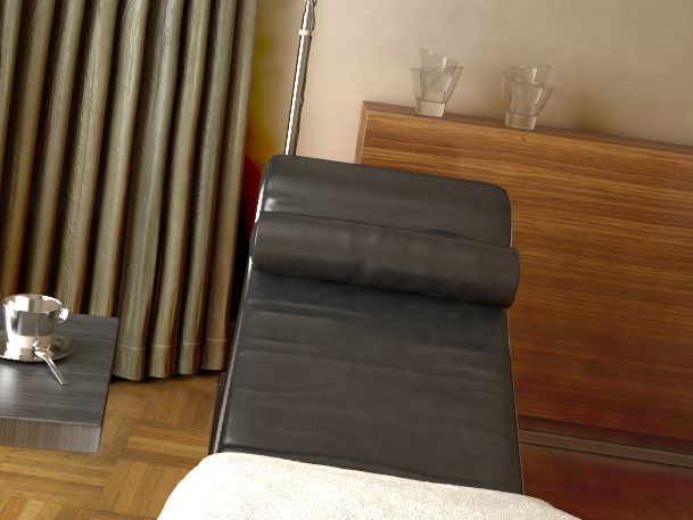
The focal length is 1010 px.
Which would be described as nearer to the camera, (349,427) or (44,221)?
(349,427)

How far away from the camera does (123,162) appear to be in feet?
9.10

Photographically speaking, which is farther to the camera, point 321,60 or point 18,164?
point 321,60

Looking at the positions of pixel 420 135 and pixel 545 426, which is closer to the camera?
pixel 420 135

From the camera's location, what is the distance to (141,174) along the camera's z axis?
2.86 metres

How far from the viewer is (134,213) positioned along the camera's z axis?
2.88 m

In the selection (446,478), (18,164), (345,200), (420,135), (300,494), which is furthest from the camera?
(420,135)

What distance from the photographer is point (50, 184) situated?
2.69 meters

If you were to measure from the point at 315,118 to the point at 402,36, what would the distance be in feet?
1.26

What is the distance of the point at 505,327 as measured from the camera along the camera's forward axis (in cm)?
220

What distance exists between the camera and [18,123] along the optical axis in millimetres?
2566

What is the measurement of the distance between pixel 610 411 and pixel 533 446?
243 millimetres

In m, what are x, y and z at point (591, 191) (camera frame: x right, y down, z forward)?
(0.68, -0.20, 2.87)

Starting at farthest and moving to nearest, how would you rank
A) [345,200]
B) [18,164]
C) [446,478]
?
[18,164] → [345,200] → [446,478]

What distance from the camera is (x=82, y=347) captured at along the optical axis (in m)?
1.70

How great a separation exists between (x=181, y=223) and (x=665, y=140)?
61.9 inches

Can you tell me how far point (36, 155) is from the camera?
106 inches

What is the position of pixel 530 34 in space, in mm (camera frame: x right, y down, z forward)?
(589, -720, 3202)

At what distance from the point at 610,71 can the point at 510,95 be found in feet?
1.62

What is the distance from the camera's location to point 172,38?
2761mm

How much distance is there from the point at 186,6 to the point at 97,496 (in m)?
1.36

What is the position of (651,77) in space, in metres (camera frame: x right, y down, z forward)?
(0.97, -0.58, 3.24)

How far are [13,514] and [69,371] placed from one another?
0.73 meters
